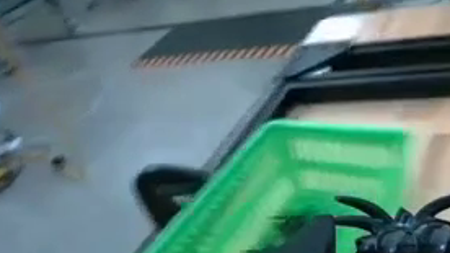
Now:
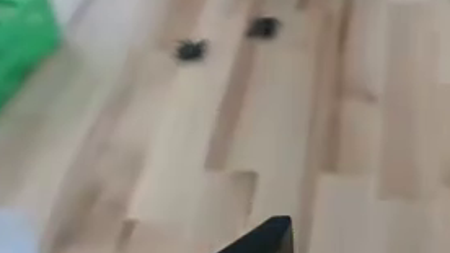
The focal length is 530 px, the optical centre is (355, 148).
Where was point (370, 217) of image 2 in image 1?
out of view
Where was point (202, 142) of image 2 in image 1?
out of view
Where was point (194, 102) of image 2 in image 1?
out of view
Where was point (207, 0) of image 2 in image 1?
out of view
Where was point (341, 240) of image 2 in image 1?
out of view
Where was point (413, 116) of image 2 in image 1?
out of view
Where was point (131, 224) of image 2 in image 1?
out of view
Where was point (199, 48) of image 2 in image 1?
out of view
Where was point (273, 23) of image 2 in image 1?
out of view
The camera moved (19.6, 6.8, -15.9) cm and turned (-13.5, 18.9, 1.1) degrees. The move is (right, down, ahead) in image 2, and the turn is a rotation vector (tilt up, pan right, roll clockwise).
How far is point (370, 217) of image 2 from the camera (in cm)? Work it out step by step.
Match in image 1: out of view, so can't triangulate
Depth by eye ≈ 35.6 cm
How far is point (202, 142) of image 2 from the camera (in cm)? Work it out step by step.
Match in image 1: out of view, so can't triangulate
Depth by eye ≈ 40.2 cm
